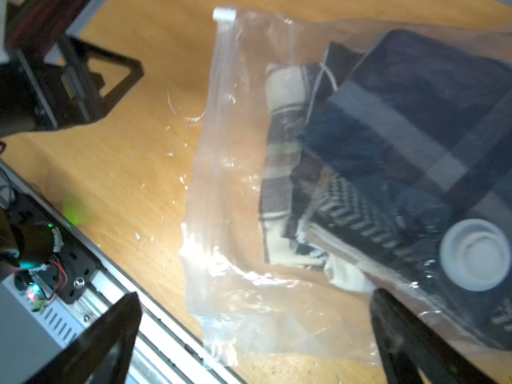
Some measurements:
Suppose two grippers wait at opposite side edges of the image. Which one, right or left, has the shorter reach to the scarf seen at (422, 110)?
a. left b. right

b. right

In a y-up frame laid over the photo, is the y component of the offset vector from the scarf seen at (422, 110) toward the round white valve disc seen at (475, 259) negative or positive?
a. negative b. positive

a. negative

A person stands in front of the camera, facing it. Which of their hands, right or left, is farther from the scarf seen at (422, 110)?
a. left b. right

b. right

